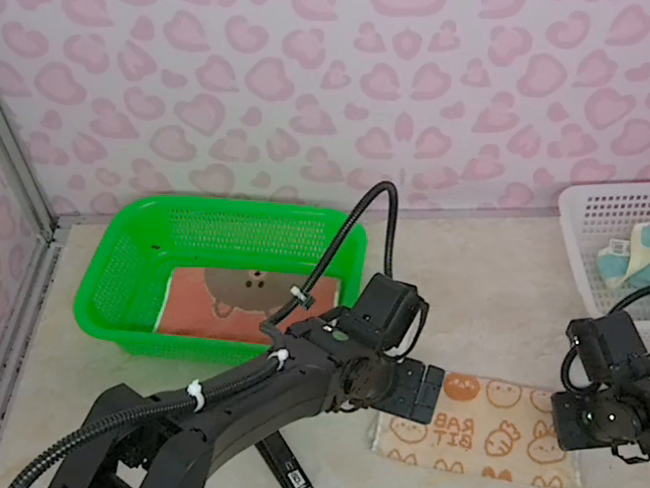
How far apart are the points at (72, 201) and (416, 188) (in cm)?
56.9
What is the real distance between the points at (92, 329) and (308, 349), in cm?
44.6
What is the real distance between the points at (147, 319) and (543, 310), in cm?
58.1
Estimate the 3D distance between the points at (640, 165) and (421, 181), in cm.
34.9
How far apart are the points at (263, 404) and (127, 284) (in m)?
0.60
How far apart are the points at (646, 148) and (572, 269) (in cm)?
28.5
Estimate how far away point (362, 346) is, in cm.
69.7
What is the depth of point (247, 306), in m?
1.09
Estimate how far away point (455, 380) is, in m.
1.00
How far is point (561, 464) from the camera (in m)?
0.92
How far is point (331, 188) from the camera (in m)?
1.23
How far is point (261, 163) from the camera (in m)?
1.19
